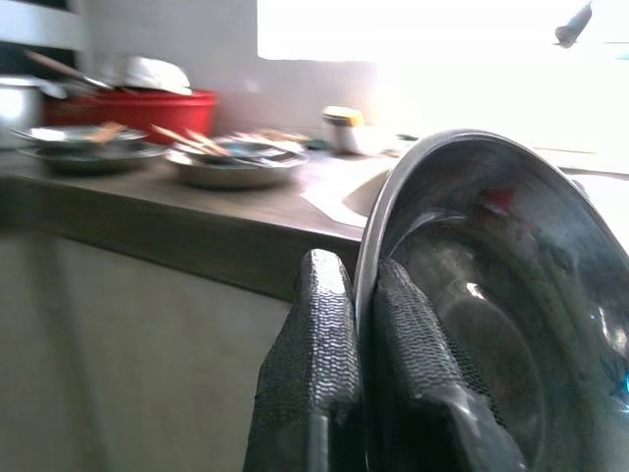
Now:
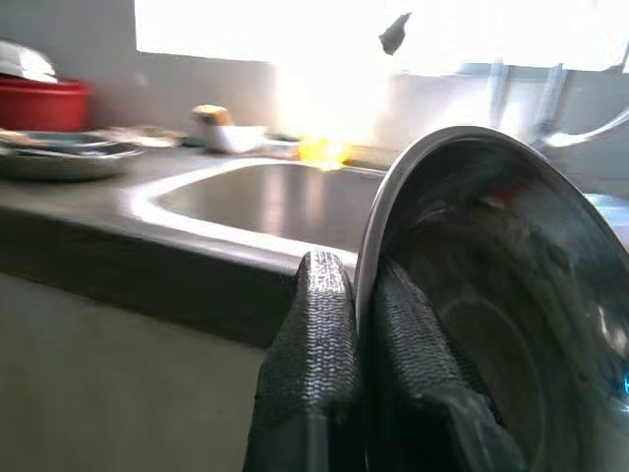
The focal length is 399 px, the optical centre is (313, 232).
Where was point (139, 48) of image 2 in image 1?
[260, 56]
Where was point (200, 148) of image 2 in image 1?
[326, 151]
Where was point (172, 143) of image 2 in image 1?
[298, 146]
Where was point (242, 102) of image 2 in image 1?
[360, 103]
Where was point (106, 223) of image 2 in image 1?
[318, 230]
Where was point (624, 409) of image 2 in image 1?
moved
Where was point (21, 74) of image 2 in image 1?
[167, 89]
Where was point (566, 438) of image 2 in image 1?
moved
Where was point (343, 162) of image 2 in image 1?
hidden
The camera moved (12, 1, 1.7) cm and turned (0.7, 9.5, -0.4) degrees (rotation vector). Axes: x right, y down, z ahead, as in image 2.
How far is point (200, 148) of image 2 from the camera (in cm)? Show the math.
Match in image 1: (326, 151)
Lens distortion: small
With the camera's turn undone = (326, 151) rotated by (-0.7, -9.5, 0.4) degrees = (260, 155)
Parallax in x = 260 − 200 = 60 px
Pixels from centre = 260 − 313 = -53 px
Depth = (focal length × move right − pixels from centre × move ahead) / parallax = (399 × 12 − (-53) × 1.7) / 60 = (4788 − (-90.1)) / 60 = 4878.1 / 60 = 81.3 cm
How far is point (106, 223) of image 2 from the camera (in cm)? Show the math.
Match in image 1: (318, 230)
Lens distortion: small
With the camera's turn undone = (318, 230) rotated by (-0.7, -9.5, 0.4) degrees = (251, 235)
Parallax in x = 251 − 106 = 145 px
Pixels from centre = 251 − 313 = -62 px
Depth = (focal length × move right − pixels from centre × move ahead) / parallax = (399 × 12 − (-62) × 1.7) / 145 = (4788 − (-105.4)) / 145 = 4893.4 / 145 = 33.7 cm
